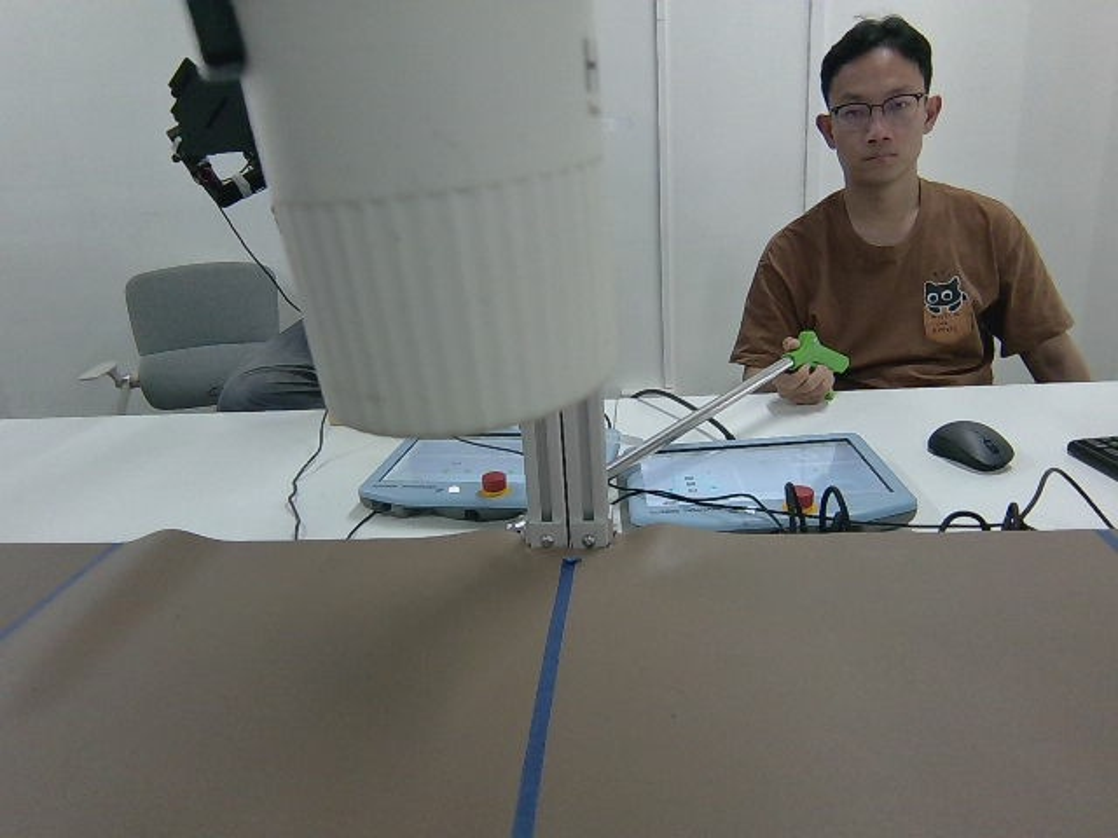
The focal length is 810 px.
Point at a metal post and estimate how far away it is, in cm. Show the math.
Position in the image: (566, 473)
Edge pixels: (527, 478), (603, 470)
Apparent span = sqrt((603 - 527)^2 + (478 - 470)^2) = 76 px
Real span: about 5.8 cm
Depth = focal length * real span / apparent span = 810 * 5.8 / 76 = 61.8 cm
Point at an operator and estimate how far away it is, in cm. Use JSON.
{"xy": [900, 280], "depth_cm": 144.4}
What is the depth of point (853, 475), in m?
0.912
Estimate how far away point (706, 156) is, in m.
2.362
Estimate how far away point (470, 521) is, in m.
0.921
